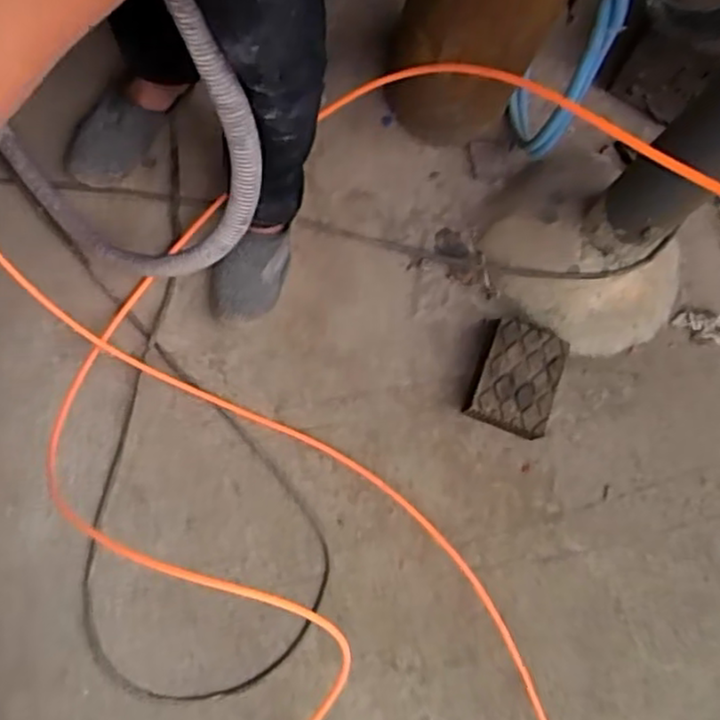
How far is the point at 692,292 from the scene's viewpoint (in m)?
1.49

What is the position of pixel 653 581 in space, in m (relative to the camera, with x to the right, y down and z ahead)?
(0.498, 0.376, 1.200)

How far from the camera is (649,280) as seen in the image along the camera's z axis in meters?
1.37

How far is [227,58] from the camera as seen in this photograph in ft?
2.54

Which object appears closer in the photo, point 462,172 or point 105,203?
point 105,203

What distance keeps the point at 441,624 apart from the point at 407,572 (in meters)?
0.10

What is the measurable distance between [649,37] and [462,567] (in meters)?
1.06

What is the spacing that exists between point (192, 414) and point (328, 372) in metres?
0.25

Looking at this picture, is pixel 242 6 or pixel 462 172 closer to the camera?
pixel 242 6

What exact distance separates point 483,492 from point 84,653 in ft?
2.29

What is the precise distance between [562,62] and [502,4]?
551mm

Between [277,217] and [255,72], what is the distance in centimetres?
48.8

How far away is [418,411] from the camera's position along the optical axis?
1265 millimetres

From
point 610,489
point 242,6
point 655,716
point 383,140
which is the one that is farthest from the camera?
point 383,140

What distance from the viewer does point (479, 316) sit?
135.3 centimetres

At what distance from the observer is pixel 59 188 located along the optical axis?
1.25m

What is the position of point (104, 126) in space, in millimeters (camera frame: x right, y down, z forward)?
(-450, -410, 1245)

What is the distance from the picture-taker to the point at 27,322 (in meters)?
1.24

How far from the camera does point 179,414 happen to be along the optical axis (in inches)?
48.30

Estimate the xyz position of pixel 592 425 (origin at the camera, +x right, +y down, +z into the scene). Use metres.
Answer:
(0.437, 0.123, 1.331)

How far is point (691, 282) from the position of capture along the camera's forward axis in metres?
1.49

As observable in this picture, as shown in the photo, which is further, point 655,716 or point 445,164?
point 445,164

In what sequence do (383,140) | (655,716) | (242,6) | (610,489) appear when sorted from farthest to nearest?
1. (383,140)
2. (610,489)
3. (655,716)
4. (242,6)
